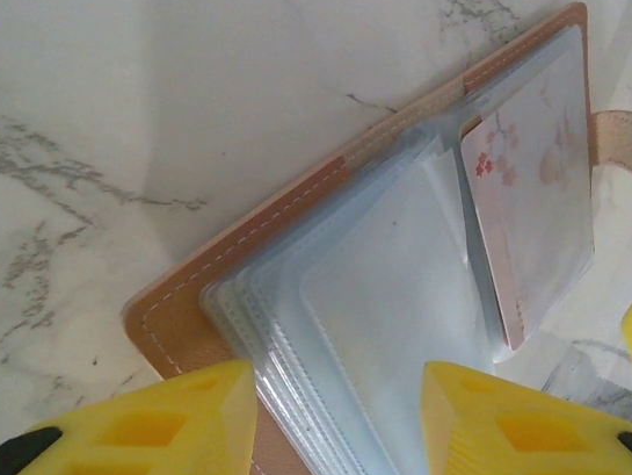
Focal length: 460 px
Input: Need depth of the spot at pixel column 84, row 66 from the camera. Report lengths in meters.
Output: The depth is 0.075m.
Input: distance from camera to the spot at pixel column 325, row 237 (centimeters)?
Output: Approximately 8.9cm.
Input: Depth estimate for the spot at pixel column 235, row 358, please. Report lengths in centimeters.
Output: Roughly 9.7cm from the viewpoint.
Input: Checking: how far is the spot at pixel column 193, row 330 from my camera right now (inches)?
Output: The spot at pixel column 193, row 330 sits about 3.7in away.
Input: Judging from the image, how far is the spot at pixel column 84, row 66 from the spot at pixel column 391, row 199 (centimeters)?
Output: Roughly 6.1cm.
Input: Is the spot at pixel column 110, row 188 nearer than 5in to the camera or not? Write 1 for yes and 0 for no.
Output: 1
